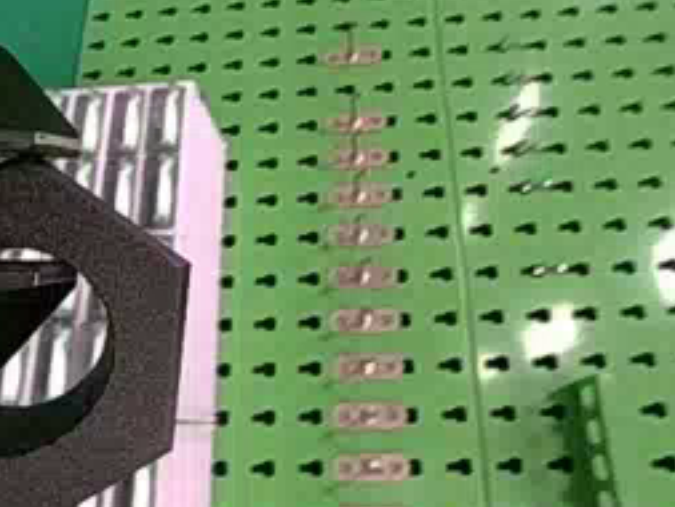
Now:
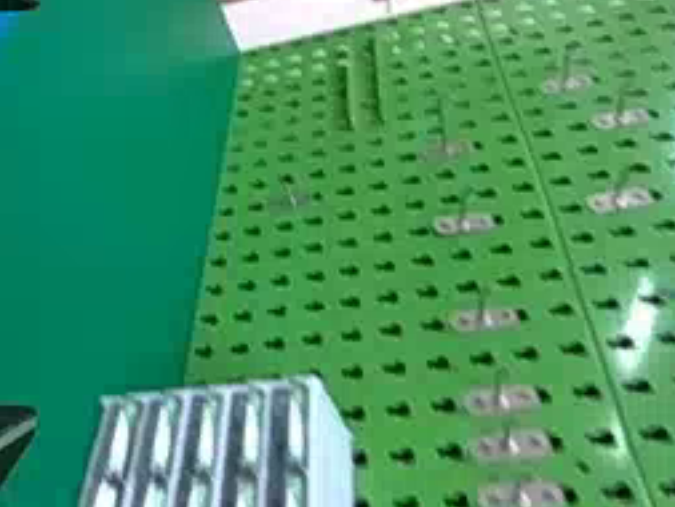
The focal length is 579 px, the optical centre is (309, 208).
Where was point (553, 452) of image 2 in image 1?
[390, 162]
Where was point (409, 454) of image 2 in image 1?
[274, 162]
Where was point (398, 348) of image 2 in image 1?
[273, 78]
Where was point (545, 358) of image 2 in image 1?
[398, 91]
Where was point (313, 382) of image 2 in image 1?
[189, 87]
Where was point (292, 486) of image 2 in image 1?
[165, 164]
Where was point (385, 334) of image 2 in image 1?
[262, 66]
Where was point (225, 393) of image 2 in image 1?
[108, 93]
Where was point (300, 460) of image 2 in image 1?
[173, 144]
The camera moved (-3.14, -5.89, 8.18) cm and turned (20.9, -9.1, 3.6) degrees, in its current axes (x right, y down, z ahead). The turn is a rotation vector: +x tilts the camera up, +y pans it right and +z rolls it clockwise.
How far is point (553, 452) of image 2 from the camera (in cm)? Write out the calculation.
Same point in image 1: (390, 162)
Lens distortion: small
With the camera's turn undone = (390, 162) rotated by (-20.9, 9.1, -3.6) degrees = (496, 372)
Parallax in y = 372 − 452 = -80 px
Pixels from centre = 372 − 208 = 164 px
Depth = (focal length × move down − pixels from centre × move ahead) ÷ parallax = (579 × (-5.89) − 164 × 8.18) ÷ (-80) = (-3410.31 − 1341.52) ÷ (-80) = -4751.83 ÷ (-80) = 59.4 cm
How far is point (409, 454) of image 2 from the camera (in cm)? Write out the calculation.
Same point in image 1: (274, 162)
Lens distortion: small
With the camera's turn undone = (274, 162) rotated by (-20.9, 9.1, -3.6) degrees = (372, 378)
Parallax in y = 378 − 454 = -76 px
Pixels from centre = 378 − 208 = 170 px
Depth = (focal length × move down − pixels from centre × move ahead) ÷ parallax = (579 × (-5.89) − 170 × 8.18) ÷ (-76) = (-3410.31 − 1390.6) ÷ (-76) = -4800.91 ÷ (-76) = 63.2 cm
